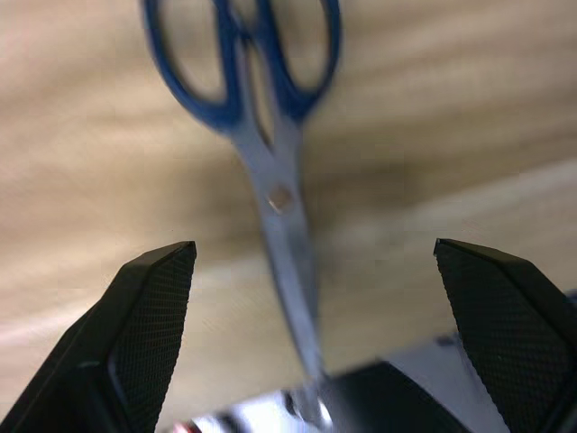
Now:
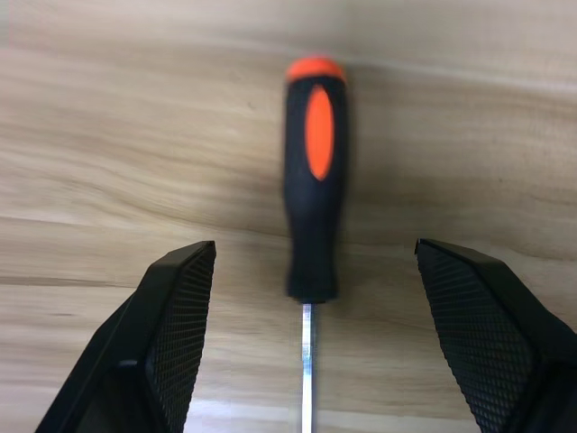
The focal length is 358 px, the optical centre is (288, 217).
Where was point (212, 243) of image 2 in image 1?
on the gripper
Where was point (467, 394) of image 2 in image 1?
on the gripper
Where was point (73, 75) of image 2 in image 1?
out of view
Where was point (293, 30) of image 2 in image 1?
out of view
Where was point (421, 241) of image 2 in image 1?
on the gripper
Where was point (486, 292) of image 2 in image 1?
on the gripper
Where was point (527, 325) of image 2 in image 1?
on the gripper
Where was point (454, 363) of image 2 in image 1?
on the gripper
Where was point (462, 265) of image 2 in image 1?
on the gripper
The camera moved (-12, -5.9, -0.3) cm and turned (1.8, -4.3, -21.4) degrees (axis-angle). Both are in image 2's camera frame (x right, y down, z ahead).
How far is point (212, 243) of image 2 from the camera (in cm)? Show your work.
Match in image 1: it moves with the camera, so can't triangulate
Depth by eye ~ 10.8 cm
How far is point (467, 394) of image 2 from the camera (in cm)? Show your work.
Match in image 1: it moves with the camera, so can't triangulate
Depth by eye ~ 7.7 cm
